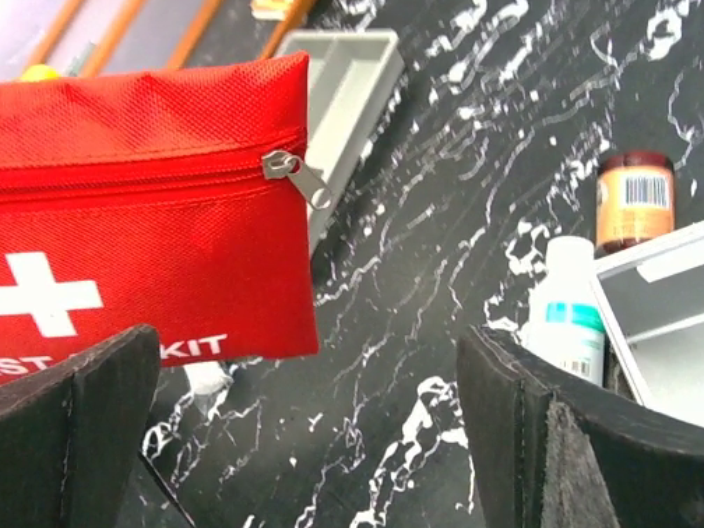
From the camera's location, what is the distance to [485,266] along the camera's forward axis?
0.407 metres

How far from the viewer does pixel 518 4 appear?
19.35 inches

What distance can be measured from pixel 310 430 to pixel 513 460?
0.337 m

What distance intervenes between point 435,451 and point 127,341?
292mm

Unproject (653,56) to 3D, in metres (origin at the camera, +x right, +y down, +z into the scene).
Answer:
(0.222, -0.153, 0.409)

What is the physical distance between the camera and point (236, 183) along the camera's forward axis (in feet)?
0.555

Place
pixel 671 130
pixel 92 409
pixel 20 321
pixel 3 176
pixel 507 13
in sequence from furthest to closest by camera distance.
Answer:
pixel 507 13
pixel 671 130
pixel 20 321
pixel 3 176
pixel 92 409

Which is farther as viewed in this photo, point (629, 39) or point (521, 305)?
point (629, 39)

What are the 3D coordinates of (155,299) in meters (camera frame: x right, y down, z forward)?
(-0.068, 0.012, 0.187)

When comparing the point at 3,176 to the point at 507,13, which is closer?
the point at 3,176

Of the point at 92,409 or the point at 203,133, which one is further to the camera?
the point at 203,133

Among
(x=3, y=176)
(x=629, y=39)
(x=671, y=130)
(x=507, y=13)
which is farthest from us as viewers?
(x=507, y=13)

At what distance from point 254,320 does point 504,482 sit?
114 millimetres

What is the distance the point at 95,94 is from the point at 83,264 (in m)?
0.056

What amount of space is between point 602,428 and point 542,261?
1.078 ft

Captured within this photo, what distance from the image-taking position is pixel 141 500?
1.576 ft

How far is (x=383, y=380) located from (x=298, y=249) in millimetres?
243

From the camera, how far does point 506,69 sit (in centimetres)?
47.0

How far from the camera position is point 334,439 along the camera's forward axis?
16.18 inches

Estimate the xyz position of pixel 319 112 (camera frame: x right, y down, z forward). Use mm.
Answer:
(-33, -151, 551)

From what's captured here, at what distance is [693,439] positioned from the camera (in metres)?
0.068

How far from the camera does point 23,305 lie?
0.183 m

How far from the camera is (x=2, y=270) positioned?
176 mm
